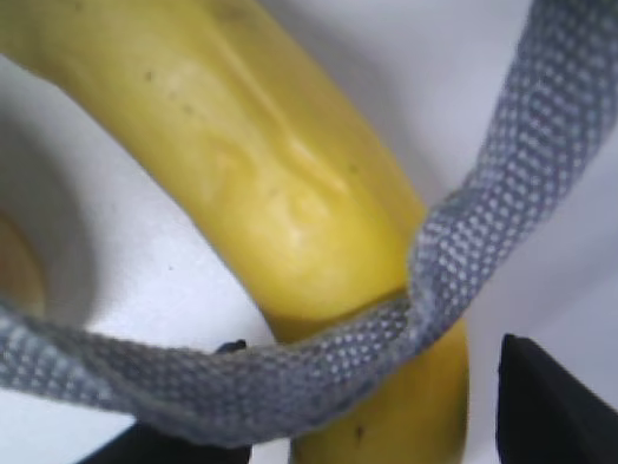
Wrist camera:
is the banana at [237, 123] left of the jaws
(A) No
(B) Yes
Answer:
(B)
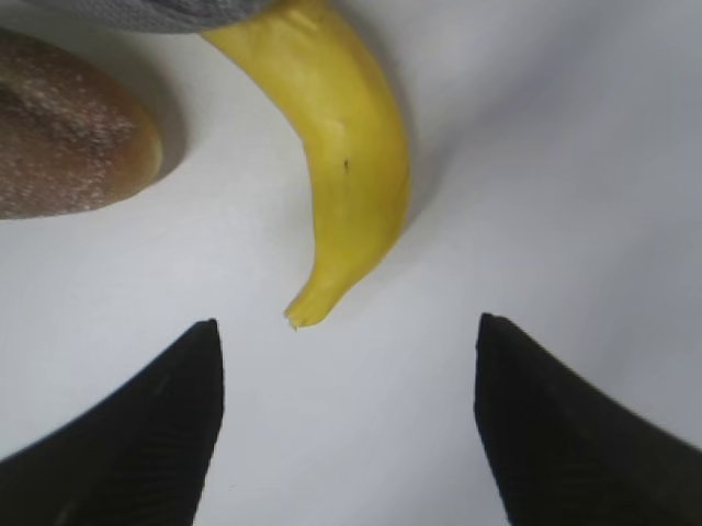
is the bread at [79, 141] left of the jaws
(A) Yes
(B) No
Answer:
(A)
